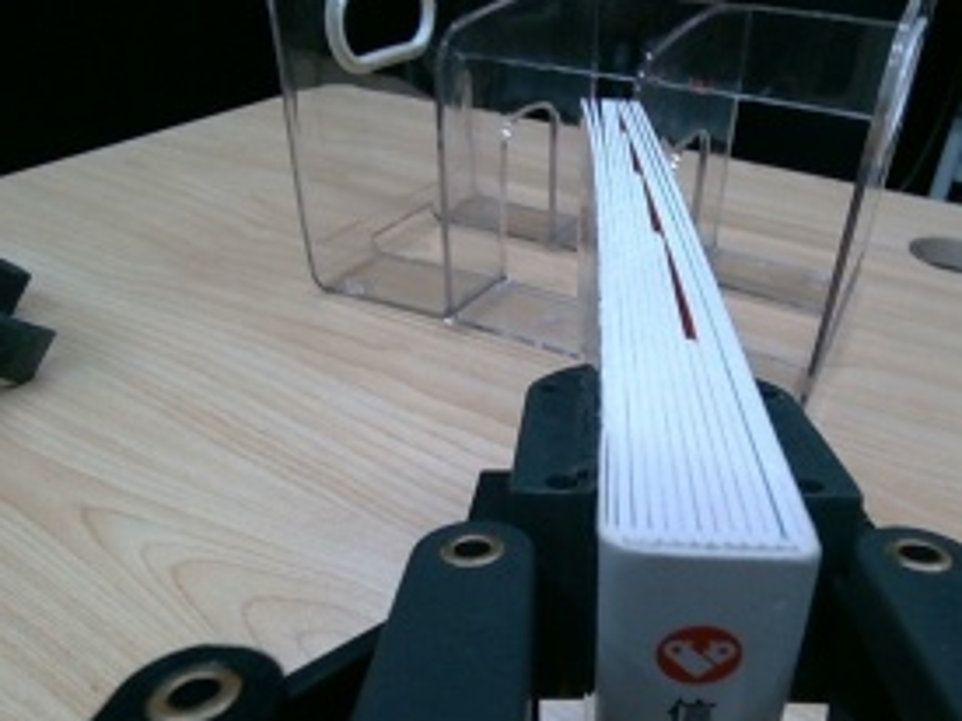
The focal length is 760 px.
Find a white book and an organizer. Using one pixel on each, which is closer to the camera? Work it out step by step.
White book: pixel (708, 568), depth ≈ 6.7 cm
Organizer: pixel (481, 85), depth ≈ 30.7 cm
Comparison: 6.7 < 30.7
Closer to the camera: white book
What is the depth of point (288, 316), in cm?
35.2
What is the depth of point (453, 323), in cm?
35.0
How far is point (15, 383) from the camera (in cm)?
30.3
